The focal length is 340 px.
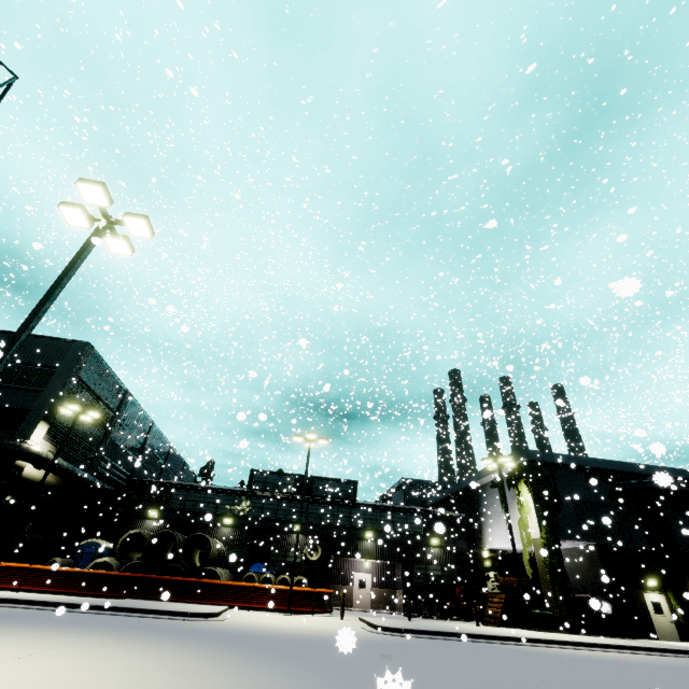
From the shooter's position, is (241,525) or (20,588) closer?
(20,588)

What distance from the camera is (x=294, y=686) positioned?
6.61 m

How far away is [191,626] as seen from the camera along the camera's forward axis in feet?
43.0

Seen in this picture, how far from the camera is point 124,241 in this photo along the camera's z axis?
10.7 m

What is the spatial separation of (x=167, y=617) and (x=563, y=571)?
2324cm

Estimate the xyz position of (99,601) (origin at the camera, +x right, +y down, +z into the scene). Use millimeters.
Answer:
(-11464, 12018, 16125)

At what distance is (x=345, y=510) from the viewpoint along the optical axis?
31.0 meters

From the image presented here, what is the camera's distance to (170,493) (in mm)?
29516

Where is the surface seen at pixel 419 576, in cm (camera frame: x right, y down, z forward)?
(630, 1952, 2898)

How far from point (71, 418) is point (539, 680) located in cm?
3022

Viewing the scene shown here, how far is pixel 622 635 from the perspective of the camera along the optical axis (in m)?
20.6

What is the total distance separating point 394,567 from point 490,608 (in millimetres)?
9757

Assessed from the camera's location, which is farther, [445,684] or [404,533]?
[404,533]

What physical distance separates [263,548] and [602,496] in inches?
1025

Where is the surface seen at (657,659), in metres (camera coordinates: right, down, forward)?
(13.56, 13.65, 14.94)

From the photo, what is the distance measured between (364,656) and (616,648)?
1485 centimetres

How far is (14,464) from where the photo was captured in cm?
2062

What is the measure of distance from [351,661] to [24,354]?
2890cm

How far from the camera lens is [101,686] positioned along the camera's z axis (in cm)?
570

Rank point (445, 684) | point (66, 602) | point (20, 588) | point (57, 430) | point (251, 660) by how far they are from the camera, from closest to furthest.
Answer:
point (445, 684) → point (251, 660) → point (66, 602) → point (20, 588) → point (57, 430)

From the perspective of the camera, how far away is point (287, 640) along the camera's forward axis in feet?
38.7

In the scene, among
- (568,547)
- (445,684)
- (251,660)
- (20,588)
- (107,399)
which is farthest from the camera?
(107,399)

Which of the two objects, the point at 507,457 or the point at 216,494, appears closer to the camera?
the point at 507,457
